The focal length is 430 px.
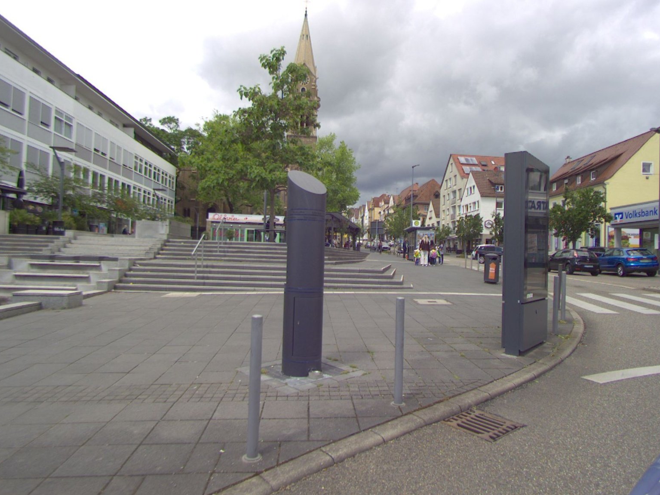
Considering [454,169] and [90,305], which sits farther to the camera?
[454,169]

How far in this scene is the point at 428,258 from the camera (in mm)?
25835

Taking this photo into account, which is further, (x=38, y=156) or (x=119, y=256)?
(x=38, y=156)

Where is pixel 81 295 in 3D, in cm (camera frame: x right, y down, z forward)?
(-613, 113, 1060)

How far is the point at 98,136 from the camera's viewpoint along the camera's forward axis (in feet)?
130

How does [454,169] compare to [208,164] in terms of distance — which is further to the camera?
[454,169]

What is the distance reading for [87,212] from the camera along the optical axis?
28814 millimetres

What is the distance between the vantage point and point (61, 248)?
15.7 meters

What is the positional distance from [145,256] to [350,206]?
53822mm

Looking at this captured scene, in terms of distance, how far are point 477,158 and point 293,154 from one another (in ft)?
214

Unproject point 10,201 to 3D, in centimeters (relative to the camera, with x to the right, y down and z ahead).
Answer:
(-2110, -296, 2838)

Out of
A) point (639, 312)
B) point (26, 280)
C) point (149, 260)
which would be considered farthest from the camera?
point (149, 260)

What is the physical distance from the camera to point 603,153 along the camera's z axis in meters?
48.8

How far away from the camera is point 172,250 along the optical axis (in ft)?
52.8

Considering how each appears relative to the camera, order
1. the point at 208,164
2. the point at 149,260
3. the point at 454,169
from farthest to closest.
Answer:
the point at 454,169 → the point at 208,164 → the point at 149,260

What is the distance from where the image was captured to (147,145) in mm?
55122

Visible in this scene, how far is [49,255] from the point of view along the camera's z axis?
14028 millimetres

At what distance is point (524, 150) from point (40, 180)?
29136 mm

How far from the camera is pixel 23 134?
29.2 m

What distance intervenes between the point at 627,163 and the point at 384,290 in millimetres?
40200

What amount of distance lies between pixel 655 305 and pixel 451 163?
2858 inches

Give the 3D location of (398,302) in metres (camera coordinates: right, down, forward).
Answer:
(1.62, 1.26, 10.10)

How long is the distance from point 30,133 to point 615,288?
35590 mm
